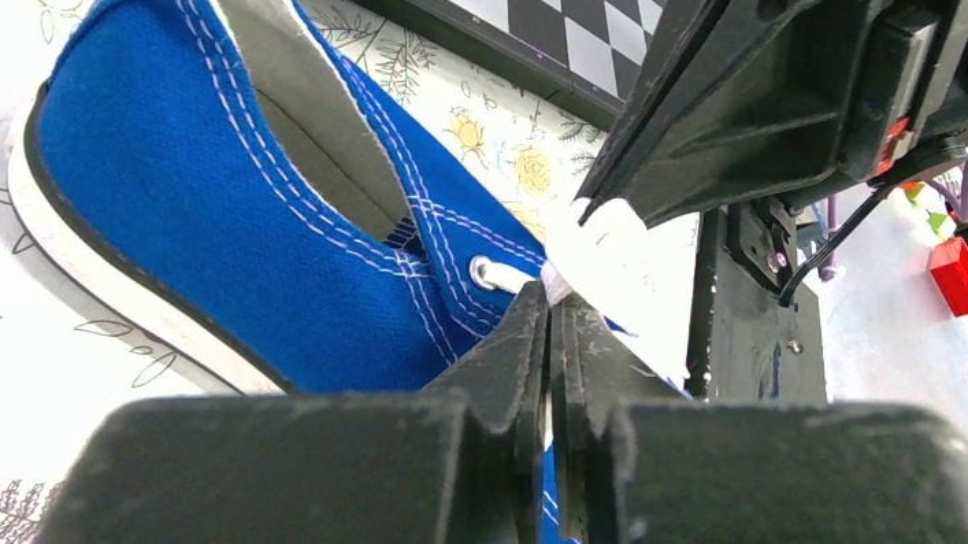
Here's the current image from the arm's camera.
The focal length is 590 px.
the shoe at (241, 198) lateral side - Left.
